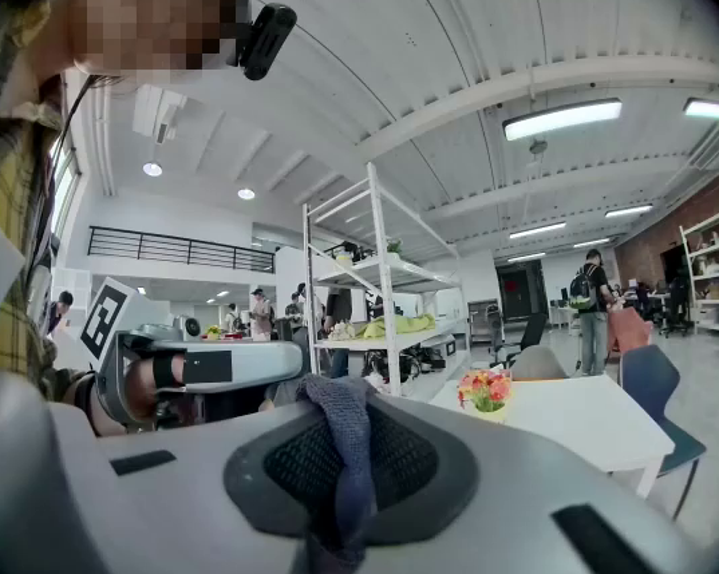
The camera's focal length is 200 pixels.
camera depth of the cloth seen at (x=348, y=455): 0.08 m.
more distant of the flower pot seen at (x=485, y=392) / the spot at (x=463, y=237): The spot at (x=463, y=237).
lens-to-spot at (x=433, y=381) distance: 1.34 m.
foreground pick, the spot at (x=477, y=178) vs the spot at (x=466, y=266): The spot at (x=477, y=178).
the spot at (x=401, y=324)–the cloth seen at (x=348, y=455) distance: 1.32 m.
